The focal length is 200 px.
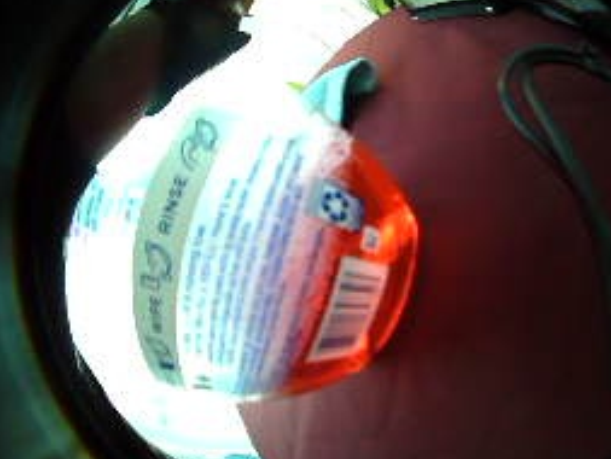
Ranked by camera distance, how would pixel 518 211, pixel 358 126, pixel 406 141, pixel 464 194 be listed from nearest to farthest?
1. pixel 518 211
2. pixel 464 194
3. pixel 406 141
4. pixel 358 126

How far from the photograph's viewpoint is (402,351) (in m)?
0.081

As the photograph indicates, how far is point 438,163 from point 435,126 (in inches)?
0.94

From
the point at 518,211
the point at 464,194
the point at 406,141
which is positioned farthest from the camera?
the point at 406,141

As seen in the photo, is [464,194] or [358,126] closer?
[464,194]

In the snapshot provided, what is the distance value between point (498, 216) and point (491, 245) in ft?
0.040

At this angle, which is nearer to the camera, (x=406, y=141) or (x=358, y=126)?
(x=406, y=141)

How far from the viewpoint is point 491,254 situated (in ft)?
0.170

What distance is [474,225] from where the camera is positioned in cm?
6.0

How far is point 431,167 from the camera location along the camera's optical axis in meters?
0.084

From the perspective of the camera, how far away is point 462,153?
0.221 feet

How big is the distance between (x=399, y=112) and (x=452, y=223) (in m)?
0.088

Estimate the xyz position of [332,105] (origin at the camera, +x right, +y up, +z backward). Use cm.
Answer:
(1.9, 11.1, -15.3)

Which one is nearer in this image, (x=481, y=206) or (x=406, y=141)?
(x=481, y=206)

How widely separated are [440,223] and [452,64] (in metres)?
0.112

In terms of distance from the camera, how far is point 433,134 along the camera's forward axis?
83mm

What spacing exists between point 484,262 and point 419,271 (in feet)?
0.111

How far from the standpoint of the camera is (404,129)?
0.340 ft

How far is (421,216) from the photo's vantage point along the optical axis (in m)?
0.087

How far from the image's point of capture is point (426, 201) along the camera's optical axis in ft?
0.280

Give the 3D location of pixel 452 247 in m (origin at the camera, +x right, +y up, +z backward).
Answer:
(0.063, -0.009, -0.069)

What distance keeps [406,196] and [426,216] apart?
1.7cm

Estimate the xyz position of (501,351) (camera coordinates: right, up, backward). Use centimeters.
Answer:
(6.9, -4.9, -3.8)
